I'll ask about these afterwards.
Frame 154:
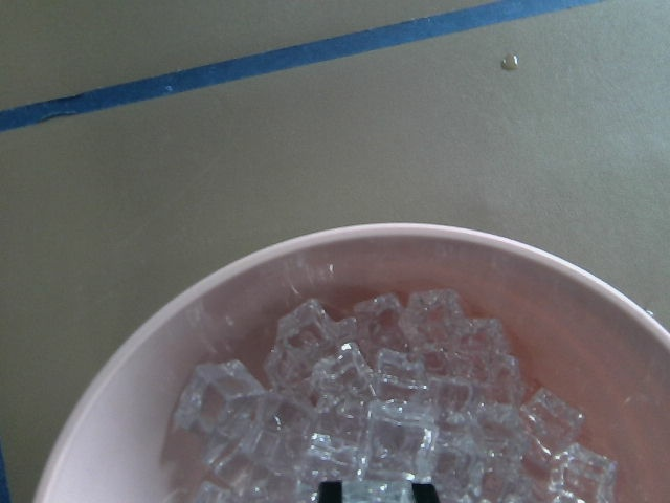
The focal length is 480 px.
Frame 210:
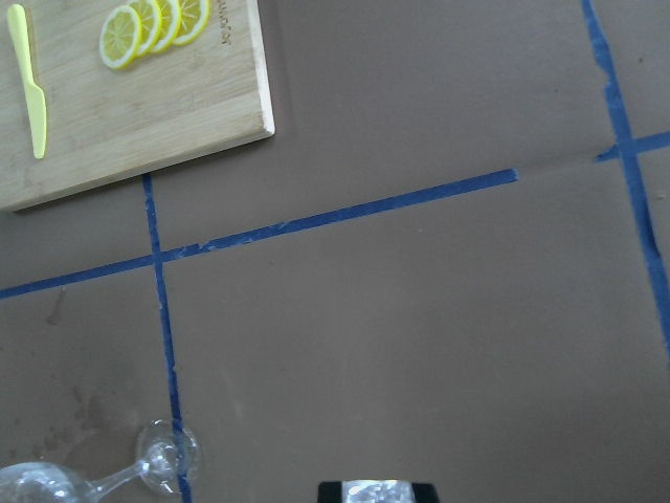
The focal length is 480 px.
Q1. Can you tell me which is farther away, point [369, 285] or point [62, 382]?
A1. Point [62, 382] is further away.

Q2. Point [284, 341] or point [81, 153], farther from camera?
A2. The farther one is point [81, 153].

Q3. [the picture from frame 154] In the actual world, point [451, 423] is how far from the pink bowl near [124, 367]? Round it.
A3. Just about 0.12 metres.

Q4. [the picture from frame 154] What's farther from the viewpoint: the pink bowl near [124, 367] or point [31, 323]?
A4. The farther one is point [31, 323].

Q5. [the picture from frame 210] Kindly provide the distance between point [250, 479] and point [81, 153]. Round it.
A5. My estimate is 0.35 metres.

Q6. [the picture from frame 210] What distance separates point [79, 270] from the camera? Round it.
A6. Close to 0.49 metres.

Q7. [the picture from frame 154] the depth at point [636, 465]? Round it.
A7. Roughly 0.17 metres from the viewpoint.

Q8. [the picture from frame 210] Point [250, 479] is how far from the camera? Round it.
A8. Point [250, 479] sits about 0.41 metres away.

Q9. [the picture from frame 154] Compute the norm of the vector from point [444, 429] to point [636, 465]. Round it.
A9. The distance is about 0.07 metres.

